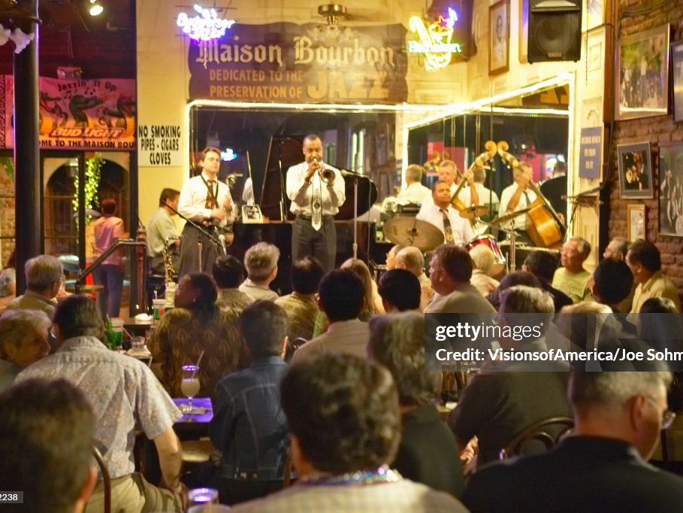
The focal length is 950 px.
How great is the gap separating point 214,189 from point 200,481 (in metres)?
6.55

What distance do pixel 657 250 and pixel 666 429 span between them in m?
2.44

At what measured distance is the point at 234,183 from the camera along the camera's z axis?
11.9 meters

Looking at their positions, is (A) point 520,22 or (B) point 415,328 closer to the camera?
(B) point 415,328

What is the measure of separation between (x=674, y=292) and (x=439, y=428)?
3.84 m

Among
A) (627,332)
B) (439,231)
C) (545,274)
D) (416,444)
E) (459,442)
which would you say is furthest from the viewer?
(439,231)

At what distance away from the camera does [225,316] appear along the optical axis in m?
4.71

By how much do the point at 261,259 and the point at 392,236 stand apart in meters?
3.40

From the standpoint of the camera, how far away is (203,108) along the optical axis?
11.9 metres

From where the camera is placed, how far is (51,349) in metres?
4.17

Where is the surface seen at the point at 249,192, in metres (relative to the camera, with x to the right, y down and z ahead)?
(-1.16, -0.80, 11.92)

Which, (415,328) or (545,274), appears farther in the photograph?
(545,274)

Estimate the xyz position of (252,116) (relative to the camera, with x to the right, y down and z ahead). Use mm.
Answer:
(-1119, -1745, 11908)

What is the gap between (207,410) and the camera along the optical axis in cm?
394

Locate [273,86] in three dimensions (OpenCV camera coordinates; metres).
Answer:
(-0.85, -2.12, 11.87)

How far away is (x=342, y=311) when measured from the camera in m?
3.99

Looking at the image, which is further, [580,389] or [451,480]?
[451,480]

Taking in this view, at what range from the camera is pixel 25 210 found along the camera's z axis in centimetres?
763

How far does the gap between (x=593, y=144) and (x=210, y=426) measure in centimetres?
590

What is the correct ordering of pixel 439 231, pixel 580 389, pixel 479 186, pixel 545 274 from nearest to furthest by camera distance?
pixel 580 389 → pixel 545 274 → pixel 439 231 → pixel 479 186

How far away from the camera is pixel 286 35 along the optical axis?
11889mm

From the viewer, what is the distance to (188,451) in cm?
402

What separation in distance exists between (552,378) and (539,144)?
20.5 ft
